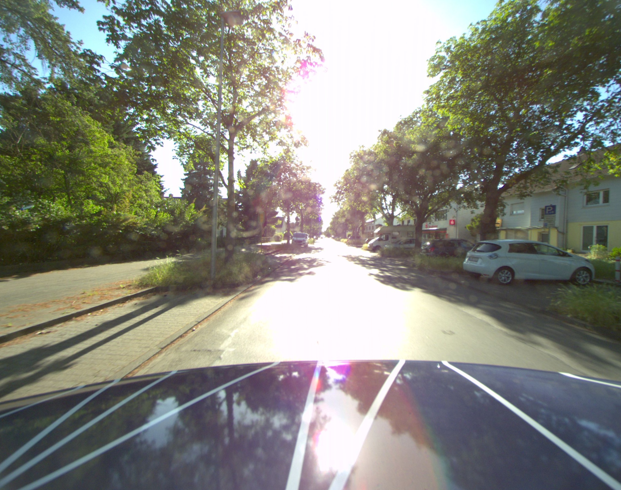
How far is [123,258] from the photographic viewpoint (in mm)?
11567

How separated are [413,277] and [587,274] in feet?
17.8

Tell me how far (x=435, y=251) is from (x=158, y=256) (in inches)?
617

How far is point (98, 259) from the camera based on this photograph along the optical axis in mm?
10735

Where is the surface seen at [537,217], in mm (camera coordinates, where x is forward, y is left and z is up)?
(23057, -22601, 2719)

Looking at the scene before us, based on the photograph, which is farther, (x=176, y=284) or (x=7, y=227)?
(x=7, y=227)

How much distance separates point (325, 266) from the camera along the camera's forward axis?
12.8m

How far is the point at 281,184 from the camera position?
25574 millimetres

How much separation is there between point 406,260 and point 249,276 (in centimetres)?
1229

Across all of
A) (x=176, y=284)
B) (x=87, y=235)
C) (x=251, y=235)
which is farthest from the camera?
(x=251, y=235)

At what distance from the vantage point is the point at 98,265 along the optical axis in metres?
10.3

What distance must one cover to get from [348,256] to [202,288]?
13.2m

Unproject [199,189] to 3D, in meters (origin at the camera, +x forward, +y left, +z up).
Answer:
(33.84, 15.13, 7.63)

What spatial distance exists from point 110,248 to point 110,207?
2.20 metres

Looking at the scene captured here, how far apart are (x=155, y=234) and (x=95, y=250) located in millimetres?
2717

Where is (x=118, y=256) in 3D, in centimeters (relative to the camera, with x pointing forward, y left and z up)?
(1144, 869, -51)

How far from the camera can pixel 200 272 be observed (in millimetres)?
8058

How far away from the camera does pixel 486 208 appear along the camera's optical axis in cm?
1109

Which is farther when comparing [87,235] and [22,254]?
[87,235]

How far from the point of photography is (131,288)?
6.53 meters

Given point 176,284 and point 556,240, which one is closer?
point 176,284

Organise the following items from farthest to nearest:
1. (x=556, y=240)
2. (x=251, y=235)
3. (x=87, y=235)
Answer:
(x=251, y=235)
(x=556, y=240)
(x=87, y=235)

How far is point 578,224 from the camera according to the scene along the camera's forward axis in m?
19.9
